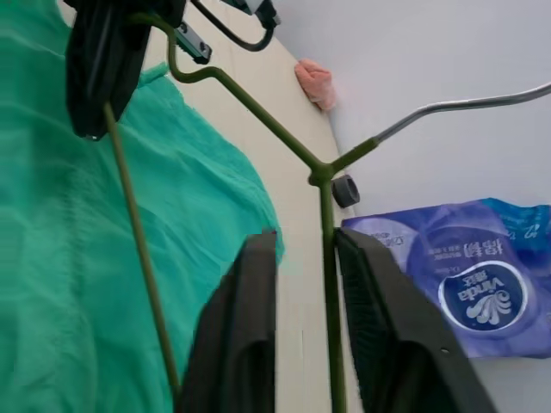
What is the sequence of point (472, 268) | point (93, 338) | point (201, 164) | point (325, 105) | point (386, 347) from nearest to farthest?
1. point (386, 347)
2. point (93, 338)
3. point (201, 164)
4. point (472, 268)
5. point (325, 105)

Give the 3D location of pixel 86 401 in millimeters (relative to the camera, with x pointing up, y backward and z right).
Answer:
(-103, -177, -99)

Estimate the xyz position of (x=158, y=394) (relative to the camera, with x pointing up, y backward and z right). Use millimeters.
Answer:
(-114, -205, -69)

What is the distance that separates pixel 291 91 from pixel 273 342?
715 mm

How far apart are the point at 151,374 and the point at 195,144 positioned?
23.1 cm

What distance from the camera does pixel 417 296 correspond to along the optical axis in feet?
0.22

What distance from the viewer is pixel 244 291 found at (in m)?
0.07

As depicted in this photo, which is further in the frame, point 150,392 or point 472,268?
point 472,268

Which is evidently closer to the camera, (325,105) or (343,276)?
(343,276)

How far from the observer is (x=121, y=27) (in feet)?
0.60

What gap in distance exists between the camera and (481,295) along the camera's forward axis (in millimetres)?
504

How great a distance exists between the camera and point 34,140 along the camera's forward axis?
0.697 ft

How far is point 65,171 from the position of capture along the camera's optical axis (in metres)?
0.23

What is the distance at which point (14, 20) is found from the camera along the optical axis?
8.84 inches

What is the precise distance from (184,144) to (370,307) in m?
0.31

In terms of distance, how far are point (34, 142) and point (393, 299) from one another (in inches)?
9.26

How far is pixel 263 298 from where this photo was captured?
6.9cm

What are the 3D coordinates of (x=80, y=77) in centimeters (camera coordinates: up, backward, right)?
(7.3, -18.7, -10.7)

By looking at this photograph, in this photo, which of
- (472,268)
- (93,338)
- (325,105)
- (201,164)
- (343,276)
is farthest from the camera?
(325,105)

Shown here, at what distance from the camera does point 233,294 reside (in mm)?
69

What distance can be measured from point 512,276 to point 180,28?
56.0 centimetres

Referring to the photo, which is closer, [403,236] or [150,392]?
[150,392]

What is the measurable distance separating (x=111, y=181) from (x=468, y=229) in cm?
53.5
